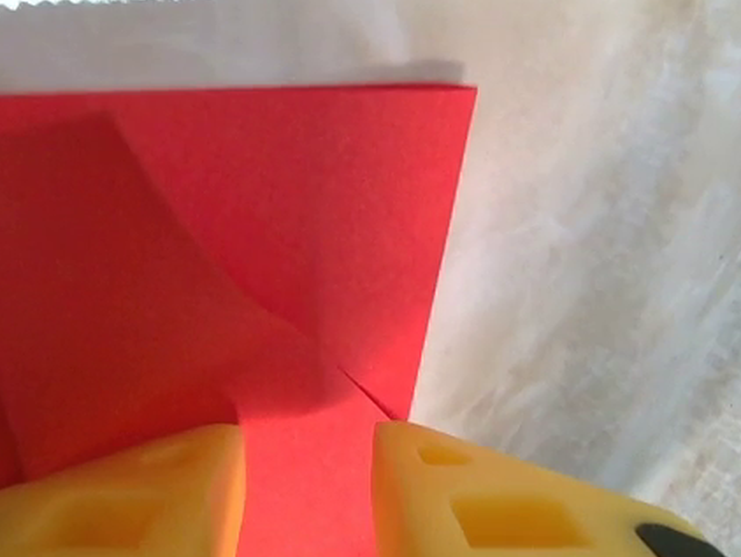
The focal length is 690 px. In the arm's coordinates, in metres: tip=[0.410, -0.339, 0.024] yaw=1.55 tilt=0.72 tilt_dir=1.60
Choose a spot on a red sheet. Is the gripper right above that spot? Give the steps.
Red sheet: at (178, 259)
Where the gripper would land: (283, 434)
Gap right in the picture ≈ -0.013 m
Gap up in the picture ≈ 0.033 m
Picture right, in the arm's axes = (cos(yaw), sin(yaw)) = (cos(1.55), sin(1.55)) = (0.021, 1.000)
Picture up, in the arm's axes = (-sin(yaw), cos(yaw)) = (-1.000, 0.021)
Move = gap right × picture right + gap up × picture up = -0.013 × (0.021, 1.000) + 0.033 × (-1.000, 0.021) = (-0.033, -0.012) m
New position = tip + move = (0.410, -0.339) + (-0.033, -0.012) = (0.377, -0.351) m
Distance to move = √((-0.033)² + (-0.012)²) = 0.035 m
Lined up (within 0.02 m)? 0.035 ≥ 0.02, so no
